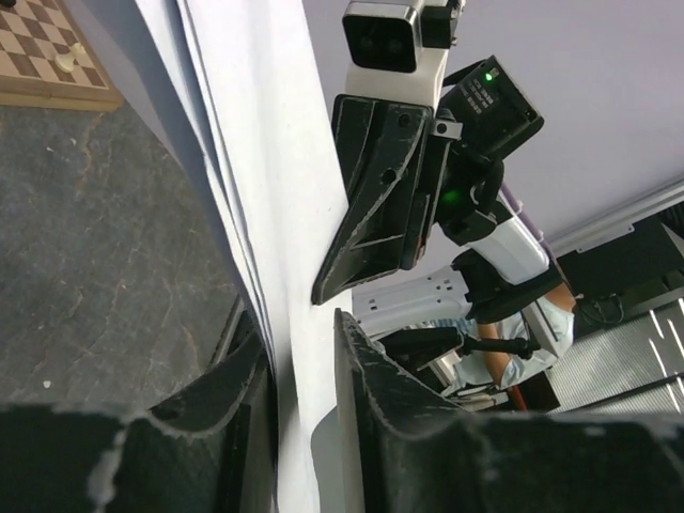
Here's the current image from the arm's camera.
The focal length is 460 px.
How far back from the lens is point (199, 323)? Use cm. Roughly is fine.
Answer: 63
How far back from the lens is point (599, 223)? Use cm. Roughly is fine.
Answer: 89
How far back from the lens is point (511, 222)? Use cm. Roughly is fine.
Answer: 48
